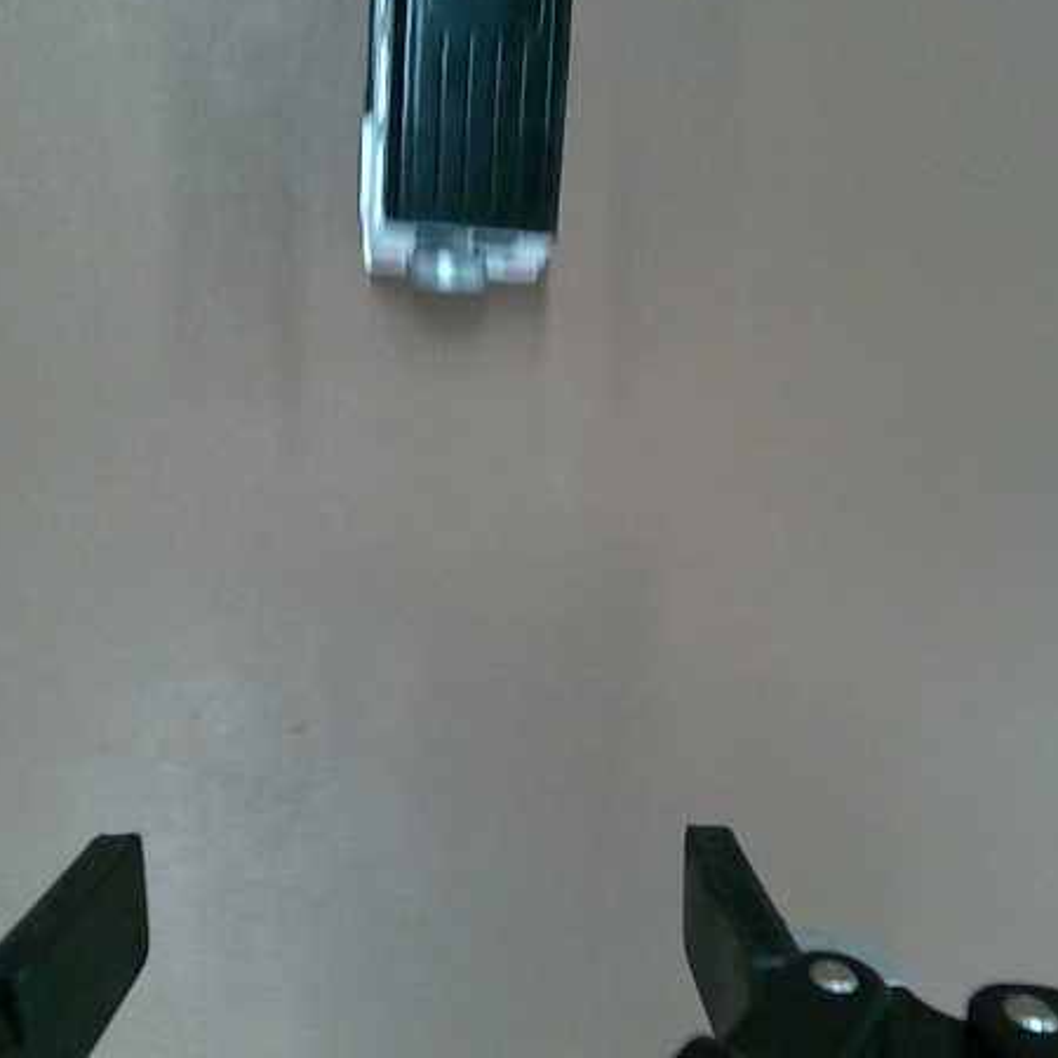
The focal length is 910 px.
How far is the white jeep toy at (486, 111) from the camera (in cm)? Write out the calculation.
Actual size ≈ 5.0 cm
Edge pixels: (365, 111), (565, 111)
Size in pixels = 565 − 365 = 200 px
Depth = focal length × actual size ÷ size in pixels = 910 × 5.0 ÷ 200 = 22.8 cm
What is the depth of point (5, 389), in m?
0.251
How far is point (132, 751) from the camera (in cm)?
27.6
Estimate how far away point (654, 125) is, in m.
0.265
